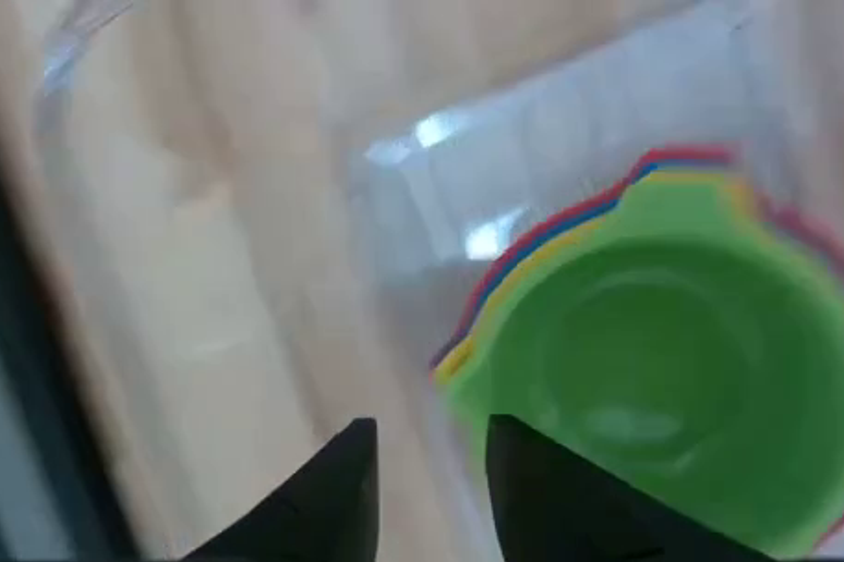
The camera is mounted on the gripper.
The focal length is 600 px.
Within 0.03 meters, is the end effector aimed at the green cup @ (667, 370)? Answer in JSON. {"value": false}
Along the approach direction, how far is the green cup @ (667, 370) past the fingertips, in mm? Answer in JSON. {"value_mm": 17}
